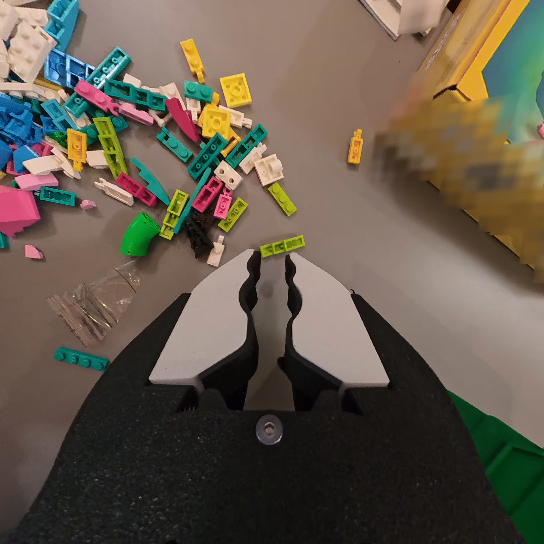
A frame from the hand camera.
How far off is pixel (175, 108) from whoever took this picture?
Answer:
0.134 meters
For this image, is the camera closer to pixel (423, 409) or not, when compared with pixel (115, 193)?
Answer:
yep
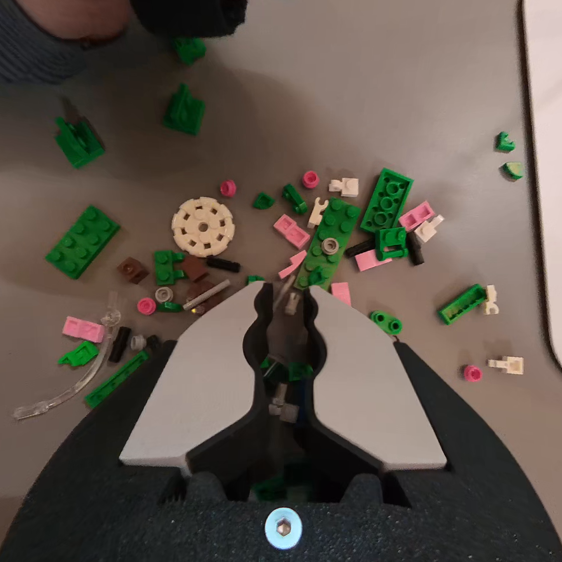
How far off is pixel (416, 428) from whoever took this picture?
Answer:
0.066 meters
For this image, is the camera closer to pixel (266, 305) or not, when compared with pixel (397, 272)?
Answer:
yep
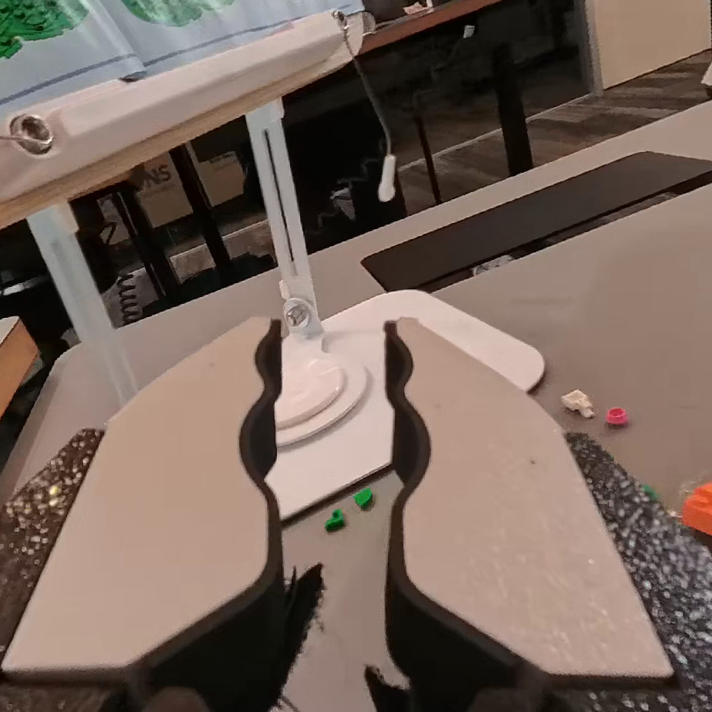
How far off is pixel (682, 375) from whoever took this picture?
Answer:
0.263 meters
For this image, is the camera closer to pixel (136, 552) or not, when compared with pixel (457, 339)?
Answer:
yep
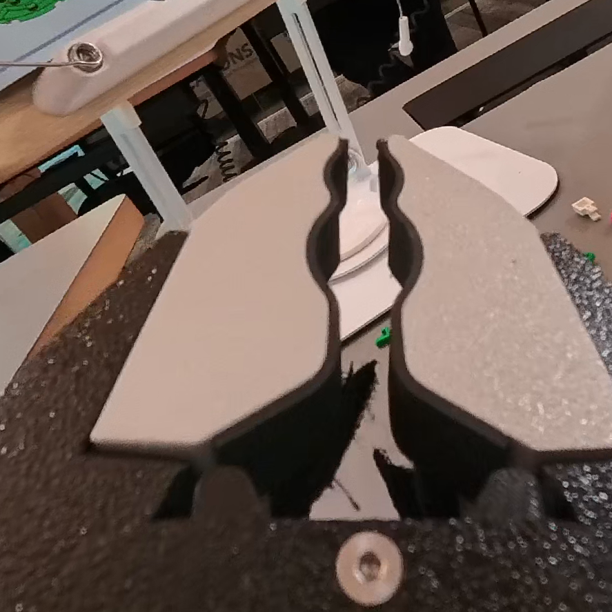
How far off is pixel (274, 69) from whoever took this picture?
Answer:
1.807 meters
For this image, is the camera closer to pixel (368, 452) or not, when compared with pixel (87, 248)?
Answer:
yep
